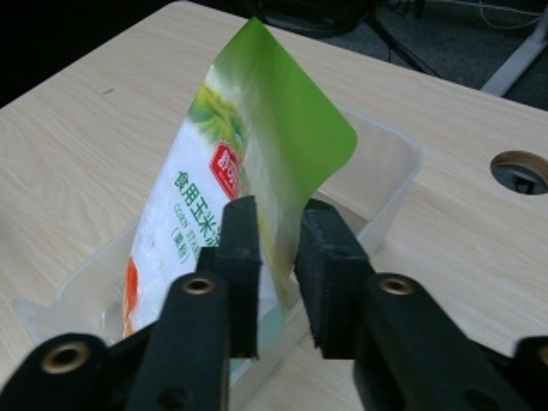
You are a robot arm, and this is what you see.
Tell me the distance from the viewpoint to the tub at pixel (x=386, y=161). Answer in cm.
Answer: 26.1 centimetres
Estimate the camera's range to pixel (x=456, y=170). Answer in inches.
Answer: 13.2 inches
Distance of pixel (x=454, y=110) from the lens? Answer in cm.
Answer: 38.1 centimetres
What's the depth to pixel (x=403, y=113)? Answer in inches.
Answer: 15.2 inches
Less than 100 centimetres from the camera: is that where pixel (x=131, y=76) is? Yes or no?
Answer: yes
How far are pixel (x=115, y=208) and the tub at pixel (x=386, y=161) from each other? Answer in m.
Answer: 0.245 metres
